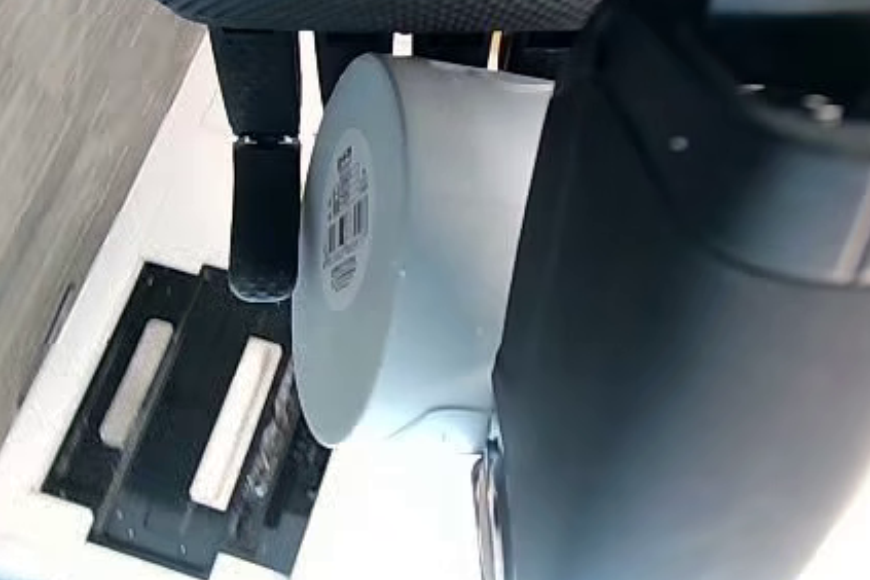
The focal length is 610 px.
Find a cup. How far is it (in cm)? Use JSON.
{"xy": [414, 241], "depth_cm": 8.2}
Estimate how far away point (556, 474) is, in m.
0.061
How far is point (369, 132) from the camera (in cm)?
10.1
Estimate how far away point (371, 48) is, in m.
0.131
